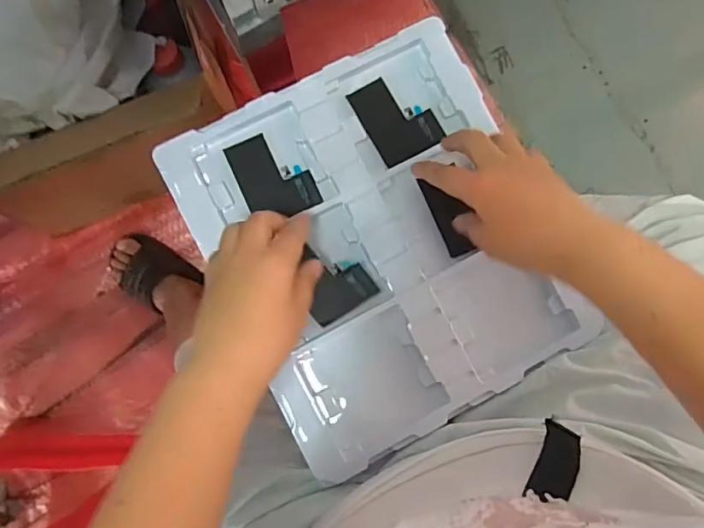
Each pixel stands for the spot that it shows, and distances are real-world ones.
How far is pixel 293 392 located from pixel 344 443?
60mm

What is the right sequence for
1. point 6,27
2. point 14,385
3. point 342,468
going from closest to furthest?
point 342,468, point 6,27, point 14,385

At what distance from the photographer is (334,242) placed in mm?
445

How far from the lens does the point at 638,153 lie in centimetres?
98.1

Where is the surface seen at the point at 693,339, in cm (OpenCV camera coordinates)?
(18.5, 4.1, 27.0)

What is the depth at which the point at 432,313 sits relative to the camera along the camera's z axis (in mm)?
436

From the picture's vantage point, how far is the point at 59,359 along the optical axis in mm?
948

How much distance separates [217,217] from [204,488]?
22.6cm

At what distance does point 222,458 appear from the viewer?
0.978 ft

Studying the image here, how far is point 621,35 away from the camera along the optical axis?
992 millimetres

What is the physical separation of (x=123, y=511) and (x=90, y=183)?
648 mm

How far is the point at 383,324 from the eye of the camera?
439 millimetres

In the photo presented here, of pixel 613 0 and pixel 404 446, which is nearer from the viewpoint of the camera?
pixel 404 446

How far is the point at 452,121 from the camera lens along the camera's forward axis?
1.496 ft

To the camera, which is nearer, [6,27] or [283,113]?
[283,113]

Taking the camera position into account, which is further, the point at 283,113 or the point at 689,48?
the point at 689,48

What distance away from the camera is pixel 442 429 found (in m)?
0.420

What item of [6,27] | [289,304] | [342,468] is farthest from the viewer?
[6,27]

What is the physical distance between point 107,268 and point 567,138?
90.4 cm

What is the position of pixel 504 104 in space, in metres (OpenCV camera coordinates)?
(0.301, -0.314, 0.995)

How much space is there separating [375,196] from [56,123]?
469 mm

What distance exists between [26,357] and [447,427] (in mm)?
833

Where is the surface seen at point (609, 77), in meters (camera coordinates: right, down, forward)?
(0.515, -0.373, 0.997)
